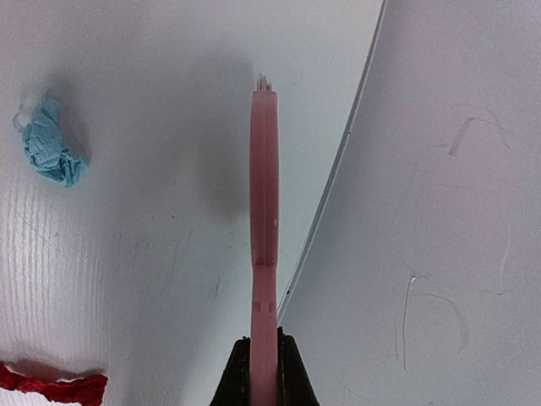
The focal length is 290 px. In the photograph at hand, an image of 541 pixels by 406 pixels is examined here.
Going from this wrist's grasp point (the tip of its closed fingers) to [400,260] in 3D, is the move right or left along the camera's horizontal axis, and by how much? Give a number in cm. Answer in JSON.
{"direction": "right", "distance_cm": 13.3}

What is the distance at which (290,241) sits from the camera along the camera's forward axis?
28.5cm

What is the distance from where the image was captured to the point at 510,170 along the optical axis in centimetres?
19.1

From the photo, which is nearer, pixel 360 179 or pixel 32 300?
pixel 32 300

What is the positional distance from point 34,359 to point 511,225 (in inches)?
15.81

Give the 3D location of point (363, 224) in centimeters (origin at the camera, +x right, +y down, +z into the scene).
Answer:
(10.4, 2.2, 29.1)

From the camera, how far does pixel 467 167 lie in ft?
0.725

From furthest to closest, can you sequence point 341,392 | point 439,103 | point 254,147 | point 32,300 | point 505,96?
point 341,392 → point 439,103 → point 505,96 → point 32,300 → point 254,147

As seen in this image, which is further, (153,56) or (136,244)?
(136,244)

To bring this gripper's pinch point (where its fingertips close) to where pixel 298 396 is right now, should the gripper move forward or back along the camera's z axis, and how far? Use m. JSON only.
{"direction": "back", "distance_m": 0.033}

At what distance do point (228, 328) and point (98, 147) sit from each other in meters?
0.208

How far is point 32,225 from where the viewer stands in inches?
5.30

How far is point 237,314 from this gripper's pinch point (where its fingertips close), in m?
0.188

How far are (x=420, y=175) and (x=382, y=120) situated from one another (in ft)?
0.243

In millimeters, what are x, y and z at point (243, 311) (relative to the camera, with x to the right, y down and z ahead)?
(-21, 107, 275)

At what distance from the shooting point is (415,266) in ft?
0.810

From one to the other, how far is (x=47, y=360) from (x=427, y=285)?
0.331m

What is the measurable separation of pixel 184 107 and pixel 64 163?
0.271 feet

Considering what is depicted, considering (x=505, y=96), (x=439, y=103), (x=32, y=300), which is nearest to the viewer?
(x=32, y=300)

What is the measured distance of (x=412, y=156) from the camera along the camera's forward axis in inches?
10.25

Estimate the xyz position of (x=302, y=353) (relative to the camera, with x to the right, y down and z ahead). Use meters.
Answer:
(0.046, 0.183, 0.321)

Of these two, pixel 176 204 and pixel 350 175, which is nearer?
pixel 176 204

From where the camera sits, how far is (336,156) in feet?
0.973

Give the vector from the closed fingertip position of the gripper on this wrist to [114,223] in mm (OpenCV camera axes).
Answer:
(-96, -39, 77)

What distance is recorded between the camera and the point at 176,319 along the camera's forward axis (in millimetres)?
226

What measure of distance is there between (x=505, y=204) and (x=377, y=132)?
0.151 meters

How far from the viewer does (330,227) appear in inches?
12.41
